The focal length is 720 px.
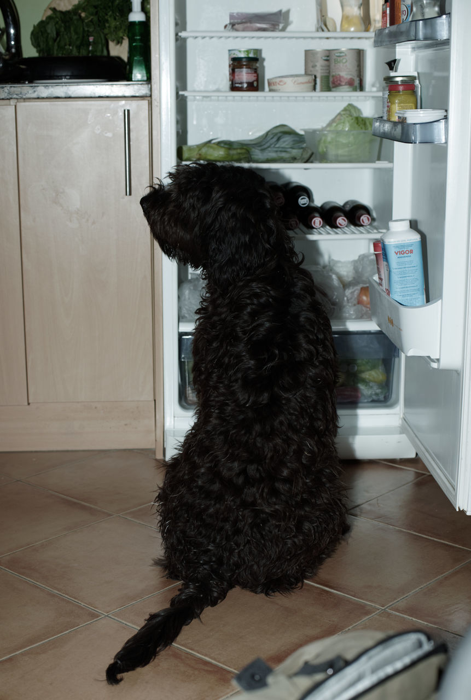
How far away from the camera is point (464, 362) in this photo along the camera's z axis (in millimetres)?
1841

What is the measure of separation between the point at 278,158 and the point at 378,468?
48.7 inches

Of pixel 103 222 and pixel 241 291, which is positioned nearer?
pixel 241 291

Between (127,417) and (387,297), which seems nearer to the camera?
(387,297)

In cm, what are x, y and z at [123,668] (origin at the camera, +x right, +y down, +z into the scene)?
(-23, 66, 150)

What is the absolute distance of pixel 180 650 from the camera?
5.47 ft

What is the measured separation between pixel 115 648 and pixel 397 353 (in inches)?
64.0

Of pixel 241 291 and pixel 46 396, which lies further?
pixel 46 396

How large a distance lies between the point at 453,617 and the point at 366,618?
215 millimetres

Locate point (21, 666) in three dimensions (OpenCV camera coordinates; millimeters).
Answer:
(-475, 705, 1606)

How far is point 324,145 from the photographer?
276 centimetres

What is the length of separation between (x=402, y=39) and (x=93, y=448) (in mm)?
1920

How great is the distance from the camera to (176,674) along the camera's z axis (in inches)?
62.3

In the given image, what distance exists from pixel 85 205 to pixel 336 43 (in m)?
1.20

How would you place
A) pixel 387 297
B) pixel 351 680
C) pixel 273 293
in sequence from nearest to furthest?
pixel 351 680
pixel 273 293
pixel 387 297

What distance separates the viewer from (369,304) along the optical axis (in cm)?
283

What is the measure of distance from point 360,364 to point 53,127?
1499 millimetres

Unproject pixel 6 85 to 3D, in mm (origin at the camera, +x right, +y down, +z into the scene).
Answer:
(-838, -967, 2643)

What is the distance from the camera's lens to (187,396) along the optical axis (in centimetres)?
291

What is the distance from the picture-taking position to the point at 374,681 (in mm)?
759

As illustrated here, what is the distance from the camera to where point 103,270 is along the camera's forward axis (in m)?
2.79

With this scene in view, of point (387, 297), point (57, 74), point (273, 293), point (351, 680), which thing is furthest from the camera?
point (57, 74)

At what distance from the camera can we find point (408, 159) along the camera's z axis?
2387 millimetres
